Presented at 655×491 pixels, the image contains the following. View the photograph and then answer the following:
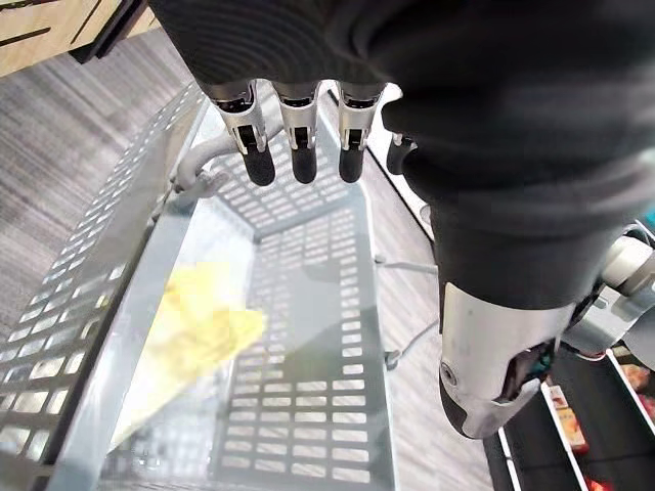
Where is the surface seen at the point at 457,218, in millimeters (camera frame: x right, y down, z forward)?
(28, -8, 71)

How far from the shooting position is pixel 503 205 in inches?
2.45

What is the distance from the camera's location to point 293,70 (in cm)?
8.5

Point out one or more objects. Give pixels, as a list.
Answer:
- grey mesh basket [306, 308]

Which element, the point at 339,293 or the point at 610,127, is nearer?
the point at 610,127

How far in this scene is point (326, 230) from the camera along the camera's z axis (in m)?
0.43

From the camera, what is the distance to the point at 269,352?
365mm

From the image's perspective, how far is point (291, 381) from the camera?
337 mm

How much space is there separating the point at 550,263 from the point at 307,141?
0.445ft

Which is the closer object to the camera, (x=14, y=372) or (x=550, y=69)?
(x=550, y=69)

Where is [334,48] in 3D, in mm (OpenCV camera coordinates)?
(0, -47, 70)

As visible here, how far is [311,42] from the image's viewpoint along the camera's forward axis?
0.07 meters

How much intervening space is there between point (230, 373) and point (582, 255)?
1.212 feet

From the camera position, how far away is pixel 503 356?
0.337 feet

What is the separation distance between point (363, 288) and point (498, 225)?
0.960 feet

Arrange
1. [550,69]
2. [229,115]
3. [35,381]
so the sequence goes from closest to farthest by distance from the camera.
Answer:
[550,69], [229,115], [35,381]

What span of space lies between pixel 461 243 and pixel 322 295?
0.30 meters

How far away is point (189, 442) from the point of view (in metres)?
0.31
